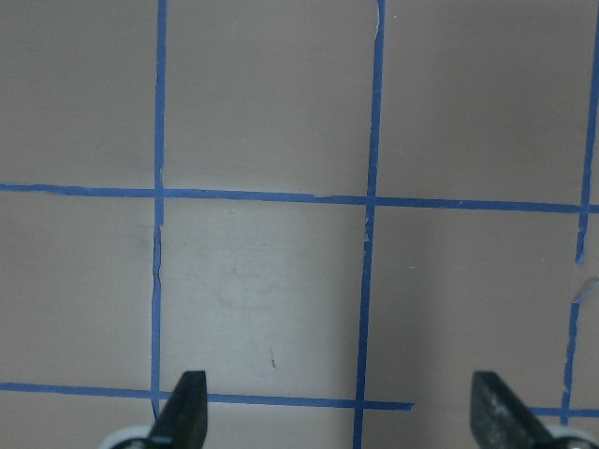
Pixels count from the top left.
Q1. Report the depth value at the spot at pixel (462, 372). (Unit: centimetres) Answer in a sentence.
A1. Relative to the camera, the spot at pixel (462, 372) sits at a depth of 50.7 cm.

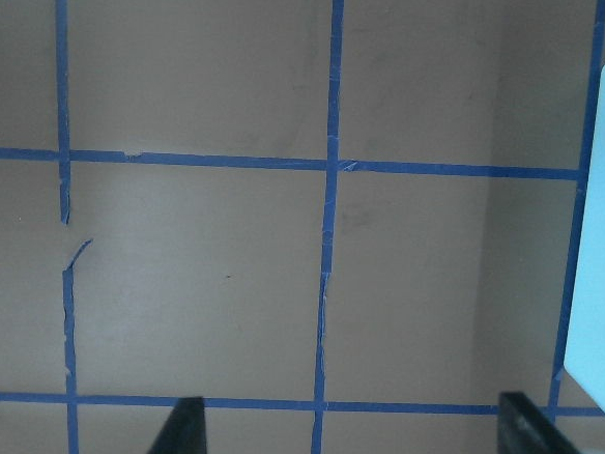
Q2. Report the depth value at the spot at pixel (140, 21). (Unit: centimetres) Answer in a sentence.
A2. Relative to the camera, the spot at pixel (140, 21) sits at a depth of 42.6 cm.

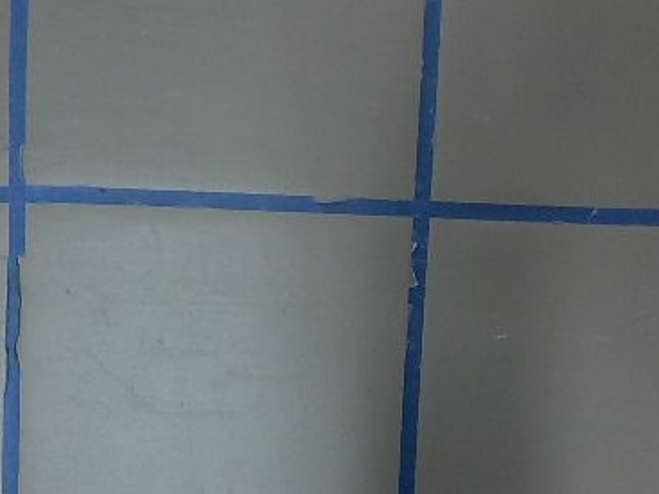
Q3. Report the depth value at the spot at pixel (523, 406). (Unit: centimetres) Answer in a sentence.
A3. Relative to the camera, the spot at pixel (523, 406) sits at a depth of 50.7 cm.

